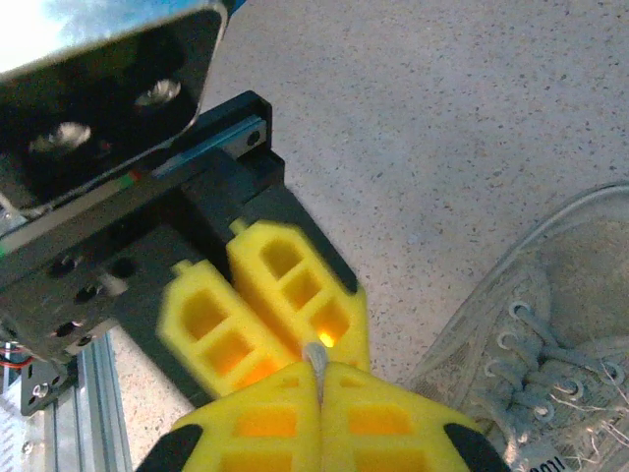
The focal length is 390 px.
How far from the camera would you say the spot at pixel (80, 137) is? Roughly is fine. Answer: 0.07 m, roughly.
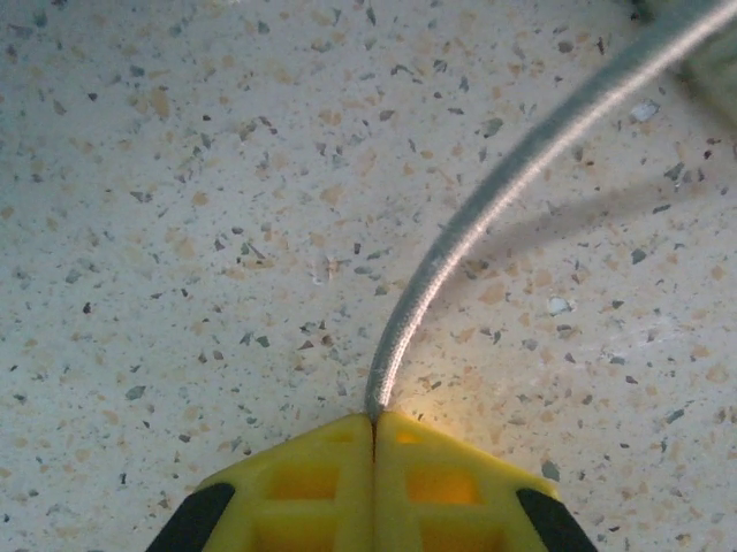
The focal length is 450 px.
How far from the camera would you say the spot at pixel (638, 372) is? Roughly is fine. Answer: 0.09 m, roughly.
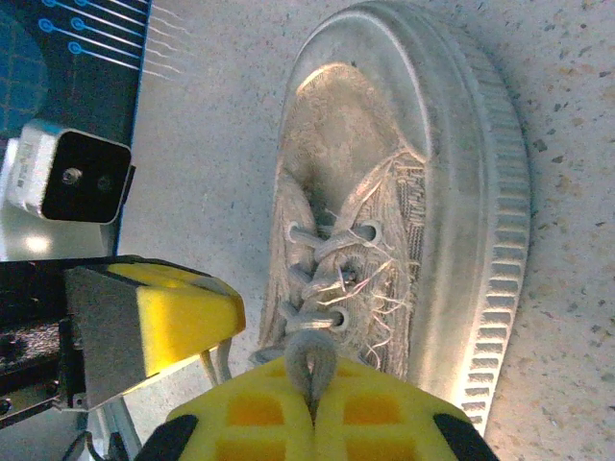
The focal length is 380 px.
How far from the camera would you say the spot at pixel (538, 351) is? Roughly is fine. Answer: 0.12 m, roughly.
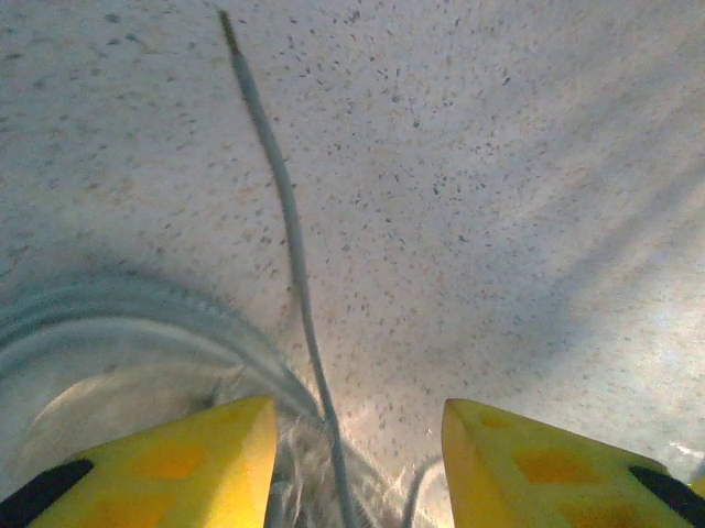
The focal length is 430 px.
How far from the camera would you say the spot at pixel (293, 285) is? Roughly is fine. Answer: 0.20 m, roughly.
